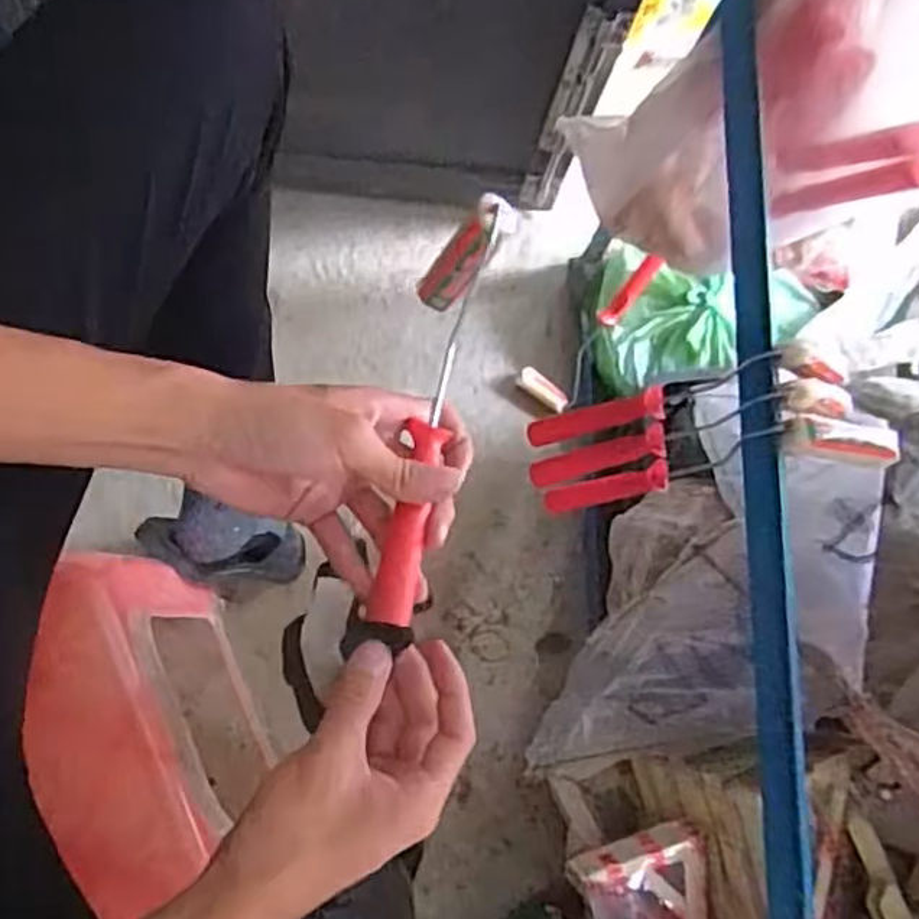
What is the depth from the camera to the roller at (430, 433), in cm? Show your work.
Edge pixels: (481, 201), (373, 642)
True size across the line of sight ~ 24.1 cm
Size in pixels = sqrt((481 - 373)**2 + (642 - 201)**2) = 454 px
Focal length ~ 880 px
Depth = focal length * true size / size in pixels = 880 * 24.1 / 454 = 46.7 cm
